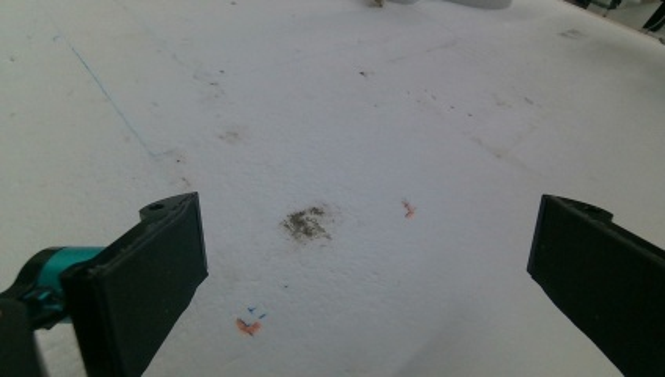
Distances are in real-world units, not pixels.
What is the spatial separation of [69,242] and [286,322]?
96mm

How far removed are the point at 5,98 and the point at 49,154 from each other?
0.058 metres

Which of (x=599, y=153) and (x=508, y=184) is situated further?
(x=599, y=153)

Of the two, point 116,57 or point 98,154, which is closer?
point 98,154

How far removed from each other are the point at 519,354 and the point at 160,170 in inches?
7.34

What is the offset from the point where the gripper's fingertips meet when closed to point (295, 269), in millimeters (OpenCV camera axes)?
(-26, 28, 36)

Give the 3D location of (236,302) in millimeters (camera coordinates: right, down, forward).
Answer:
(-39, 45, 135)

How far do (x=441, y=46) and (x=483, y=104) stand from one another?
0.328 ft

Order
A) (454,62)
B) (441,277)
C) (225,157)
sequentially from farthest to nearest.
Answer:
(454,62)
(225,157)
(441,277)

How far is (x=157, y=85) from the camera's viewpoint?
0.722 ft

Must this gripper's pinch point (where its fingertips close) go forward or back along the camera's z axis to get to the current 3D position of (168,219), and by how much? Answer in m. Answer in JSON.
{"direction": "back", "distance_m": 0.038}

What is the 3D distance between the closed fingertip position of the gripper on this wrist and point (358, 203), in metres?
0.068

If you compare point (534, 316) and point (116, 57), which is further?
point (116, 57)

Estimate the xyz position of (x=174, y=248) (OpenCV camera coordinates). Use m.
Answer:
(-0.036, 0.014, 0.076)

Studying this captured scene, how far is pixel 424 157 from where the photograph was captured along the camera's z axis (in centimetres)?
21.6

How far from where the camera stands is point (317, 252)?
157 mm

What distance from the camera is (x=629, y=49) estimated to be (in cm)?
44.4

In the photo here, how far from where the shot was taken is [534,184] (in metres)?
0.217

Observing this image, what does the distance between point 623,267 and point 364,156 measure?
149 mm

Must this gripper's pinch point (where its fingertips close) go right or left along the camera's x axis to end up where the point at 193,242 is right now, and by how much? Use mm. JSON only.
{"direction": "left", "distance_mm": 45}

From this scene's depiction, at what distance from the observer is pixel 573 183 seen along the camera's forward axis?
0.225 m

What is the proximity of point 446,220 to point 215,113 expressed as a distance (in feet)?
0.494

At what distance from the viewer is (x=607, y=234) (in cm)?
7.2

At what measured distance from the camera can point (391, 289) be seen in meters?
0.151

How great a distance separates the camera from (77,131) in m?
0.182

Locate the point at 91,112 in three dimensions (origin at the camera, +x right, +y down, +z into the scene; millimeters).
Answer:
(-138, -44, 193)

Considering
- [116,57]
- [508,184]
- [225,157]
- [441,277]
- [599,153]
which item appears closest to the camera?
[441,277]
